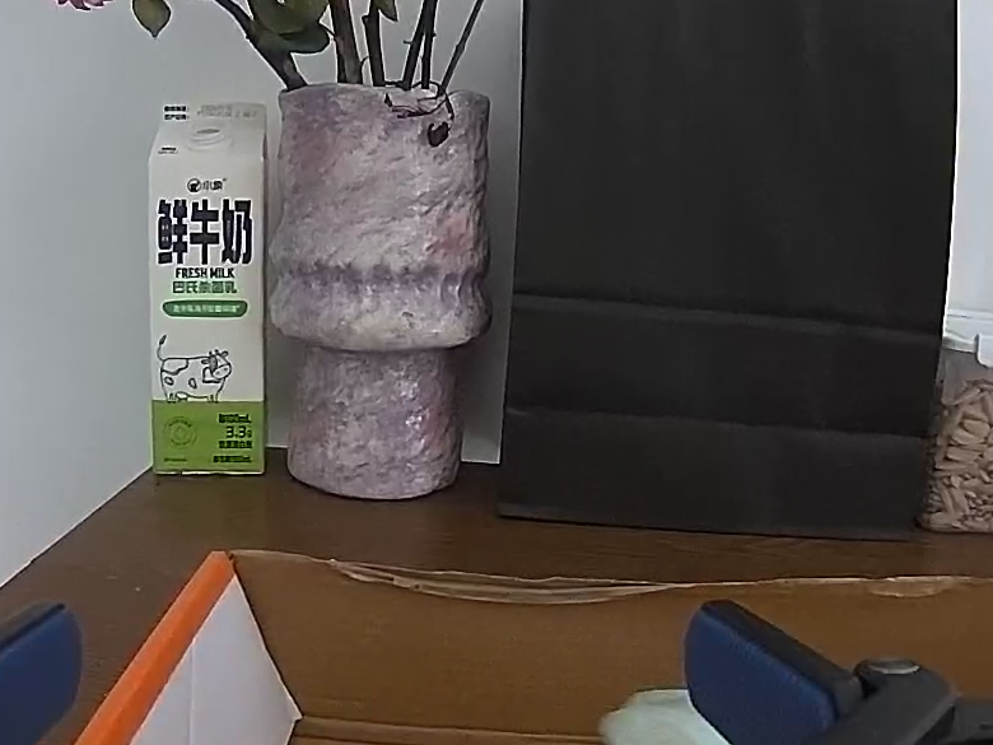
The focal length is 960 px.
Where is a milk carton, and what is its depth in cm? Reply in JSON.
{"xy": [204, 353], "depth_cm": 59.8}
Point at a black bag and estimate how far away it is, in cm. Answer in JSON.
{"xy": [735, 140], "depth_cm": 50.5}
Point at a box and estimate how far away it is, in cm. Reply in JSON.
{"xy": [303, 709], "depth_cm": 33.1}
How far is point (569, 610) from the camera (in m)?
0.312
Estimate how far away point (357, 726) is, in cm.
32.9
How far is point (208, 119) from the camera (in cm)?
59.6
